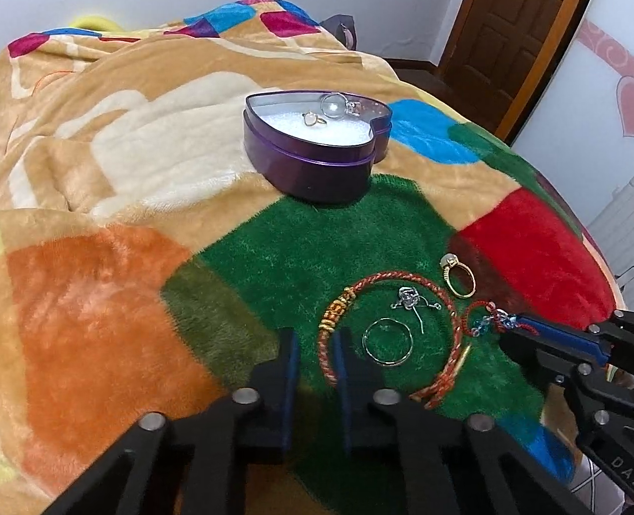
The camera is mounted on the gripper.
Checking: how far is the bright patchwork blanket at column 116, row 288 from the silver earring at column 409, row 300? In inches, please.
5.2 in.
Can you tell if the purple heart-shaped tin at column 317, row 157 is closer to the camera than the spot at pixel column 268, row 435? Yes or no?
No.
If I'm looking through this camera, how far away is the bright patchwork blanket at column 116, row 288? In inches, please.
4.4 in.
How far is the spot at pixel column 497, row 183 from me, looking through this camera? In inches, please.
8.0 in.
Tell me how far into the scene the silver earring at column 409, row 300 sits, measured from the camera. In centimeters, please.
13.7 cm.
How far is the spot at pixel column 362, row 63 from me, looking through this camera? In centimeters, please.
46.3 cm.
